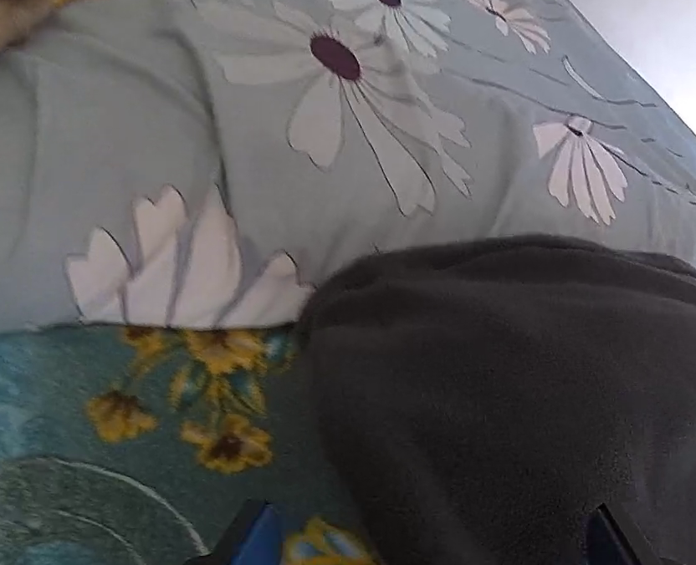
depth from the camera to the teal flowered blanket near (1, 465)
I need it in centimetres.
17.2 cm
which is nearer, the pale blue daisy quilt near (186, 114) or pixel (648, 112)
the pale blue daisy quilt near (186, 114)
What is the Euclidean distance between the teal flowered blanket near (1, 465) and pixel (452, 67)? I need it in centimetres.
46.7 cm
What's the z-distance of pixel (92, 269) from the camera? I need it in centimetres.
21.3 cm
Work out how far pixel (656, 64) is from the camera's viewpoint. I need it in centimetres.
161.3 cm
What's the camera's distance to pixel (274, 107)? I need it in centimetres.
26.8 cm
